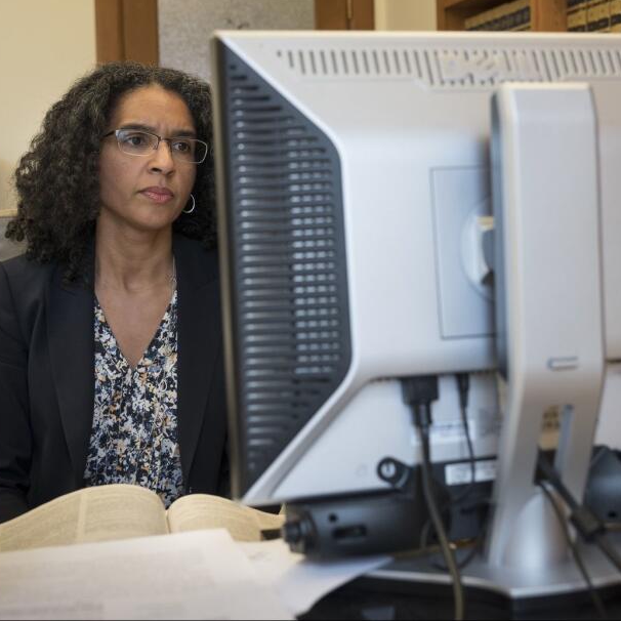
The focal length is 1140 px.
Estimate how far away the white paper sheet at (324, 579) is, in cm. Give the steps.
Endpoints: (239, 544), (387, 565)
Physical size ≈ 13.3 cm
Apparent size = sqrt((387 - 239)^2 + (565 - 544)^2) = 149 px
Depth = focal length * physical size / apparent size = 1140 * 13.3 / 149 = 101.8 cm
